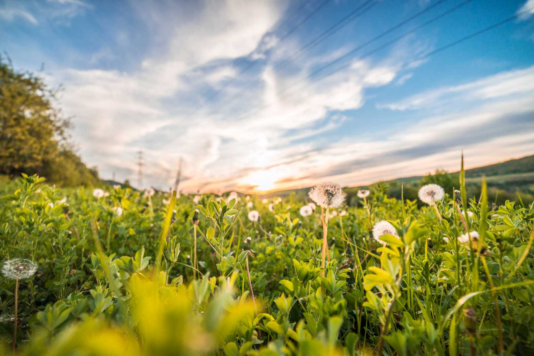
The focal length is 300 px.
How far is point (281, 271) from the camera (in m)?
0.423
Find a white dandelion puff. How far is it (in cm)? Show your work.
Position in the image: (327, 195)
Opposite edges: (308, 192), (344, 197)
Size in the image = √((344 − 308)² + (197 − 192)²) = 36 px
Actual size ≈ 4.5 cm
Depth = focal length × actual size / size in the image = 300 × 4.5 / 36 = 37.5 cm
